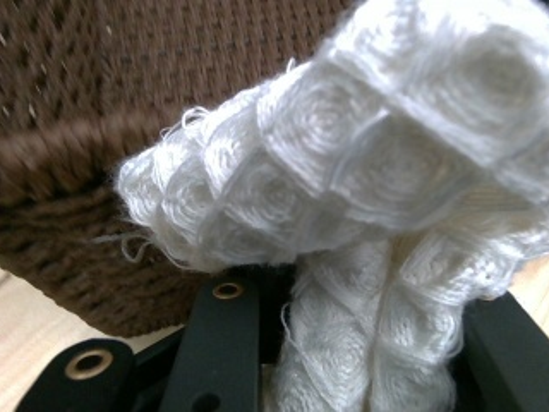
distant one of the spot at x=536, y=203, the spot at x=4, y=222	spot at x=4, y=222
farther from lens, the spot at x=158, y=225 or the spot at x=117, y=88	spot at x=117, y=88
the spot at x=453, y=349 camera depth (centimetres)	6.3
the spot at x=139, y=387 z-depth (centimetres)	6.6
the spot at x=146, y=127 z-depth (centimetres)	5.9
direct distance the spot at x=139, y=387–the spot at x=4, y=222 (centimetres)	4.7
